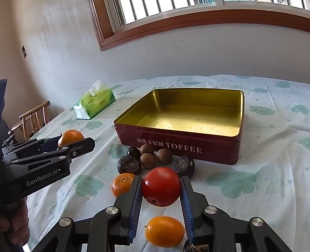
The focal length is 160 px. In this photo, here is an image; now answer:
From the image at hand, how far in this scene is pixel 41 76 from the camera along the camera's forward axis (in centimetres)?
167.8

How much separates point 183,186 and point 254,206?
0.12 meters

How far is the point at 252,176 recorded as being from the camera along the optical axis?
0.585 ft

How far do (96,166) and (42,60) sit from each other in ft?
6.43

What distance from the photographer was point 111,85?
0.81 meters

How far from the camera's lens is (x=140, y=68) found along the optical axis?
89.3 centimetres

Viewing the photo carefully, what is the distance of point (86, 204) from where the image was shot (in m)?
0.21

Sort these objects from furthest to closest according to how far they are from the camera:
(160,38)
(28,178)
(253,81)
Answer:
(160,38) → (253,81) → (28,178)

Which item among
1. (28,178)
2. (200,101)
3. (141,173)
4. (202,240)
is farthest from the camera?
(200,101)

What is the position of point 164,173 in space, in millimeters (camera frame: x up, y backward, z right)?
(-34, -110, 6)

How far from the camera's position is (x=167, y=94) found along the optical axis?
1.351ft

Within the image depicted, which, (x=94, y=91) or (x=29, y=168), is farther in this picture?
(x=94, y=91)

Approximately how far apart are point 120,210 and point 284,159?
24.6 centimetres

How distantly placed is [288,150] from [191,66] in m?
0.63

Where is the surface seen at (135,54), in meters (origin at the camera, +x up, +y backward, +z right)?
(0.422, -0.854, -0.119)

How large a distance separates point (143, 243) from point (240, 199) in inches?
5.13

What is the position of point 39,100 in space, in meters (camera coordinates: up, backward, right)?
(0.505, -2.206, -2.051)

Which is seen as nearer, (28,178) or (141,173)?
(28,178)

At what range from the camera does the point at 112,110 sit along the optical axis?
51.0 cm

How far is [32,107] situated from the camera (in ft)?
7.74

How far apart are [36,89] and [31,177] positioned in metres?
2.73

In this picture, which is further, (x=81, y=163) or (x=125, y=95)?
(x=125, y=95)

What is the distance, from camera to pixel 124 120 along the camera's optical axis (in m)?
0.34
